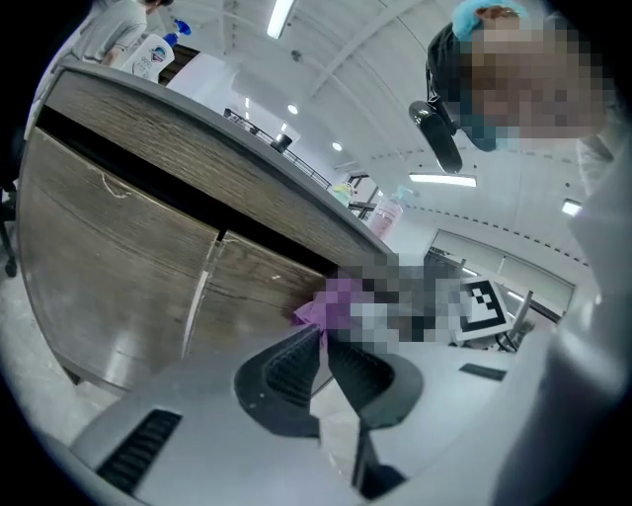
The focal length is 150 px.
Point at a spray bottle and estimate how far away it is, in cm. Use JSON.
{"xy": [387, 213], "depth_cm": 34.7}
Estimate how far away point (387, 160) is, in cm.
263.1
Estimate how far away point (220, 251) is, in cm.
13.9
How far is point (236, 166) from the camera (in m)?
0.114
